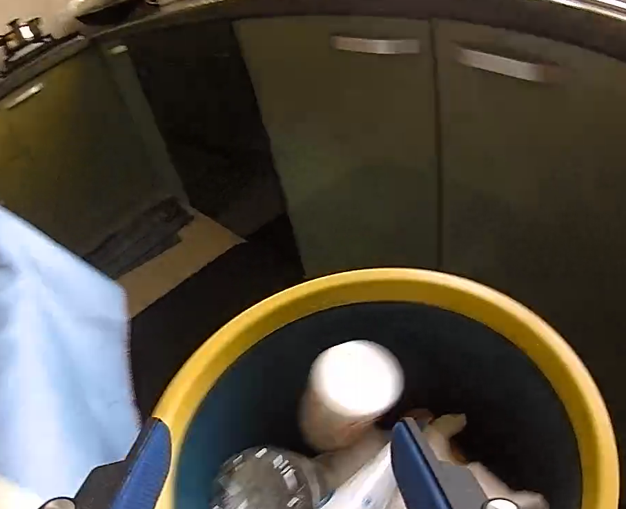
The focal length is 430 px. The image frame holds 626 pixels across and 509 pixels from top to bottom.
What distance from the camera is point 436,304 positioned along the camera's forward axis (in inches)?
9.17

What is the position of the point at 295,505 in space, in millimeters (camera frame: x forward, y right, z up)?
(190, -7, -127)

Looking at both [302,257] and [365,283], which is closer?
[365,283]

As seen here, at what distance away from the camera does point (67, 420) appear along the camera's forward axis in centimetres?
19.1

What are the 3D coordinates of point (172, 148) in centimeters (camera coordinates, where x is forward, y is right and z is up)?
(126.6, -43.3, 34.7)

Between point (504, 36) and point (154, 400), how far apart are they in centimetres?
101.2

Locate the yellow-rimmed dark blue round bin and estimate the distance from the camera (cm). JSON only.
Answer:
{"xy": [589, 415], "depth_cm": 15.6}

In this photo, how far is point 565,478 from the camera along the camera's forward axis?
0.16 m

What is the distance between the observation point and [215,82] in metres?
0.83

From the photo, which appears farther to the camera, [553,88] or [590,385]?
[553,88]

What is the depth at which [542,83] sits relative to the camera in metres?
0.35

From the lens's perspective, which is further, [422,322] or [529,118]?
[529,118]

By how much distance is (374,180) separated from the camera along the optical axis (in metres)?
0.66

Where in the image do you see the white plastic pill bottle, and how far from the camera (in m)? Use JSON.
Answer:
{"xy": [350, 398], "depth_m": 0.214}

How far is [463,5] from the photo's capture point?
1.199ft

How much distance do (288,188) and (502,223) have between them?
1.604 ft

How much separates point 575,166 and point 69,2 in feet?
6.61

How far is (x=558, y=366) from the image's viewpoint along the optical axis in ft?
0.59

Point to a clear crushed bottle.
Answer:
(264, 498)
